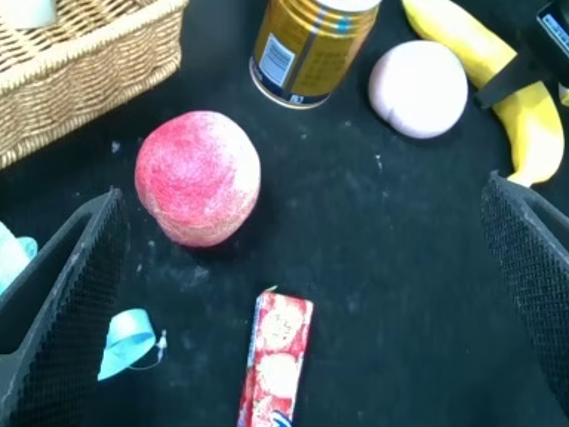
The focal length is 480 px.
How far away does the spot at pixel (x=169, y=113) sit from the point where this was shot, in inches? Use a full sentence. From where the picture was taken, the spot at pixel (x=169, y=113) is about 12.2 inches away.
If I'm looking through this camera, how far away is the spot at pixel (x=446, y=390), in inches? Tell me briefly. The depth at the spot at pixel (x=446, y=390) is 11.4 inches.
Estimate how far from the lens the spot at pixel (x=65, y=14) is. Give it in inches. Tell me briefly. The depth of the spot at pixel (x=65, y=14) is 12.3 inches.
